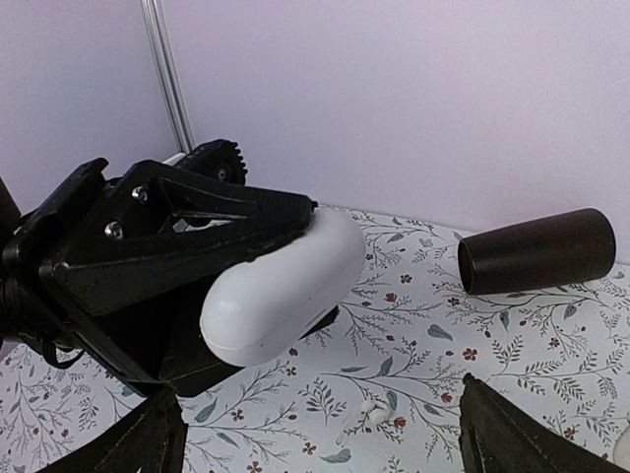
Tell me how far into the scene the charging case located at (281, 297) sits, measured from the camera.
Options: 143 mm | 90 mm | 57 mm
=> 90 mm
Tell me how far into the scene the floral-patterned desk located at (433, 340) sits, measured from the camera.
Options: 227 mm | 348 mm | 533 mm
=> 348 mm
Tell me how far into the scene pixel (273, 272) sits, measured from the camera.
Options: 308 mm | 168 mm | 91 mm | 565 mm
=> 91 mm
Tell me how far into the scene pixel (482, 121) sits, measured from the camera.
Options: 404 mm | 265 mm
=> 404 mm
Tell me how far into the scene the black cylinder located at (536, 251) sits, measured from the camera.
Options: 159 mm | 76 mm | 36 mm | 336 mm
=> 336 mm
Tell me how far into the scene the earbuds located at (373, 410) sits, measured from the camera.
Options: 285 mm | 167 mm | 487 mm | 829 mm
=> 285 mm
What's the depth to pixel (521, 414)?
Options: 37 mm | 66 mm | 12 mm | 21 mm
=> 66 mm
